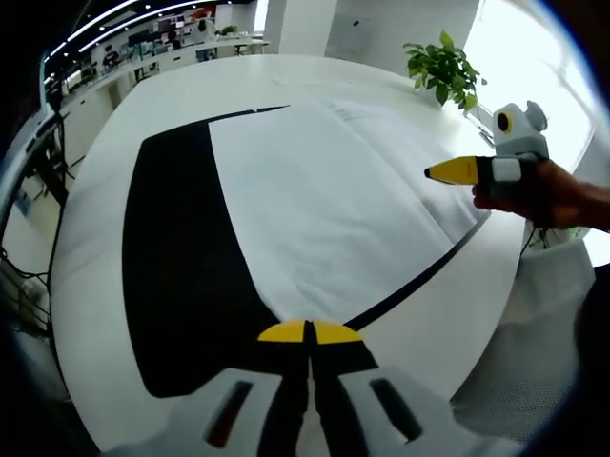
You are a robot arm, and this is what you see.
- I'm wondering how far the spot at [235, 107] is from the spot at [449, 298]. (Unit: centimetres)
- about 39.2 cm
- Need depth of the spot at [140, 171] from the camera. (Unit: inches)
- about 6.8 in
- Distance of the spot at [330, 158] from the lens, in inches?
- about 8.5 in
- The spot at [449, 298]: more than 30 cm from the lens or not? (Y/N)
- N
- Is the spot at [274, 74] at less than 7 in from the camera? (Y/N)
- N
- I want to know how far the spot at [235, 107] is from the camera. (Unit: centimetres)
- about 27.6 cm
